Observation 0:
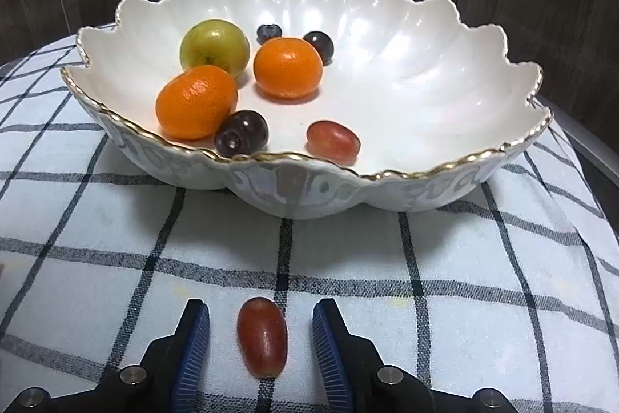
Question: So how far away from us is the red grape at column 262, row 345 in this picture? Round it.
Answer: 0.12 m

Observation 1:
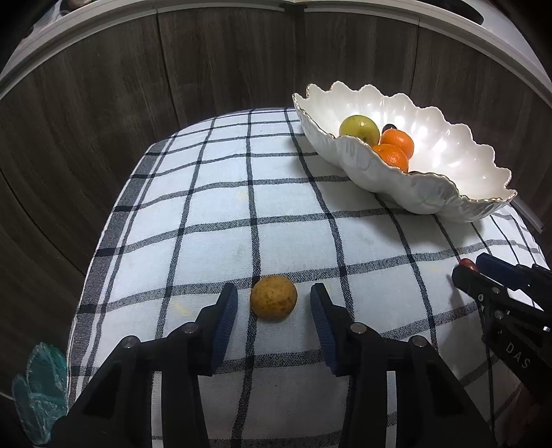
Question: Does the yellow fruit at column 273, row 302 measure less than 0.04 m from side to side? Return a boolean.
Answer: True

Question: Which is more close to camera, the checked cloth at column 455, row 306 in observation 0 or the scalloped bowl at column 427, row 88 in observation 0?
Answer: The checked cloth

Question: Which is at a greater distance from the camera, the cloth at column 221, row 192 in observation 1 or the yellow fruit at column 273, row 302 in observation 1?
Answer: The cloth

